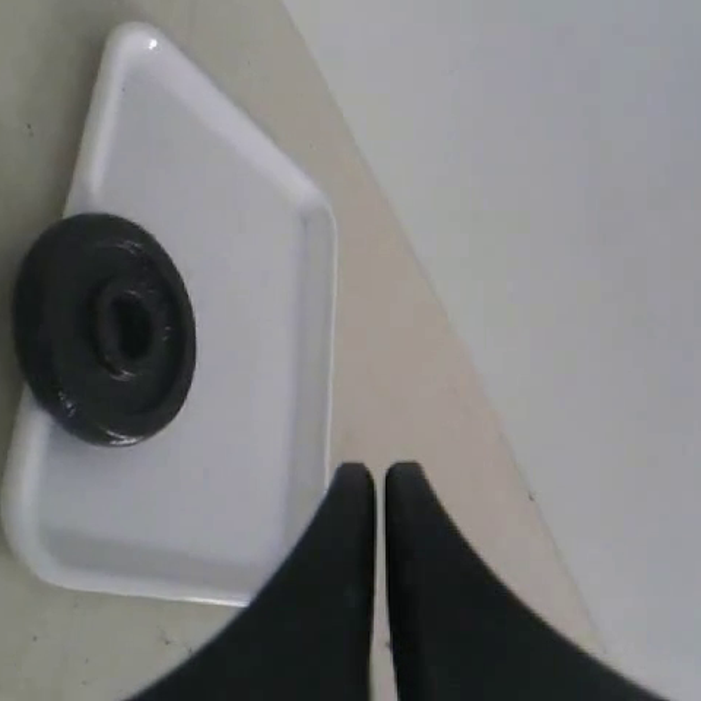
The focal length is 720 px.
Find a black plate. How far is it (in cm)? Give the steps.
Position in the image: (105, 330)
Edges: (103, 213), (103, 444)
Size in pixels = 444 - 213 = 231 px
True size ~ 9.0 cm
Depth = focal length * true size / size in pixels = 720 * 9.0 / 231 = 28.1 cm
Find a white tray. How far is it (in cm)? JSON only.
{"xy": [243, 292], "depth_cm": 40.1}
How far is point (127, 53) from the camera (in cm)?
34.9
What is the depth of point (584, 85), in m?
0.50
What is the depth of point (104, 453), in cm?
29.3
